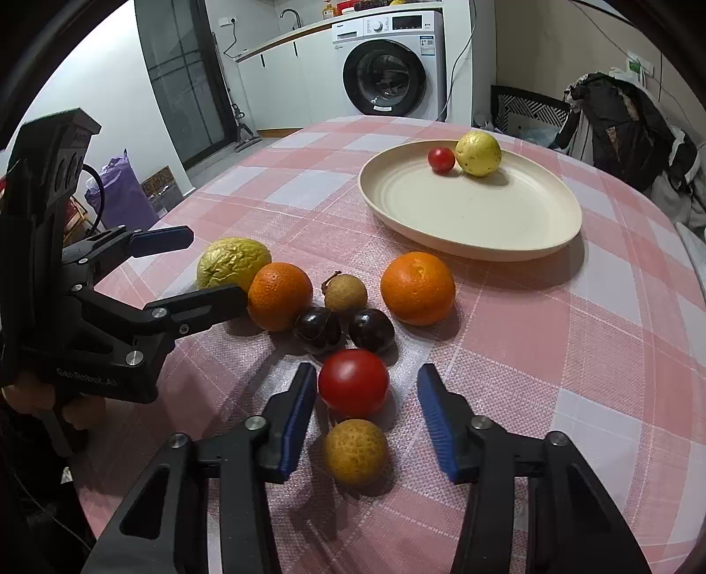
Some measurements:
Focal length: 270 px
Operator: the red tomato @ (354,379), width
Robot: 2.9 cm
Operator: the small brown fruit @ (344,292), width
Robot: 2.3 cm
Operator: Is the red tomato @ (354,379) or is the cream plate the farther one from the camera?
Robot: The cream plate
